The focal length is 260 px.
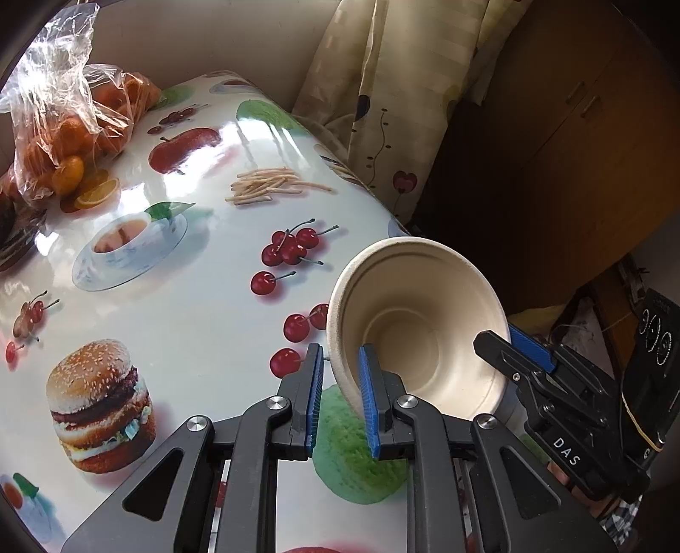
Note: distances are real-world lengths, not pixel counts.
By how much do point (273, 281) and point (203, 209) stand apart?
0.089 m

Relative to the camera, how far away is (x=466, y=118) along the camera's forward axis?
1.987 feet

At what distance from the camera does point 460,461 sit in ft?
0.212

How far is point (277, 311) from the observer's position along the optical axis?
0.566ft

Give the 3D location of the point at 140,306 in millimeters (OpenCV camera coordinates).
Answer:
(-135, 14, 140)

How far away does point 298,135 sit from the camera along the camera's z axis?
0.853 feet

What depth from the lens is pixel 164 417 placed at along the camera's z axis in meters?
0.116

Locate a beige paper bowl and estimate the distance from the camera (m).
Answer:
(419,323), 0.182 m

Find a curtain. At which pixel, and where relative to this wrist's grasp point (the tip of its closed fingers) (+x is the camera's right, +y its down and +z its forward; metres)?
(395,94), offset (0.084, -0.313, 0.169)

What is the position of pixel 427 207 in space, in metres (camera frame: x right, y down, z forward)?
(0.233, -0.203, 0.633)

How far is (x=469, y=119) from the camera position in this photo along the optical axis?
23.66 inches

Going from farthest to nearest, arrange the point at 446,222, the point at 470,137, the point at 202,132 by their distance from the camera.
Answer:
the point at 446,222 → the point at 470,137 → the point at 202,132

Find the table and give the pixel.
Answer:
(179, 306)

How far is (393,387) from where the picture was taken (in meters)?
0.088

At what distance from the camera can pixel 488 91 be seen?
515 mm

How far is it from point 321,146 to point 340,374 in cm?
25.4

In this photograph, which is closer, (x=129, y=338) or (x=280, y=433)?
(x=280, y=433)

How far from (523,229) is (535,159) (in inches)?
8.72

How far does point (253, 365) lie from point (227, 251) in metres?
0.086

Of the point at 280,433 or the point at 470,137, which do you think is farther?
the point at 470,137
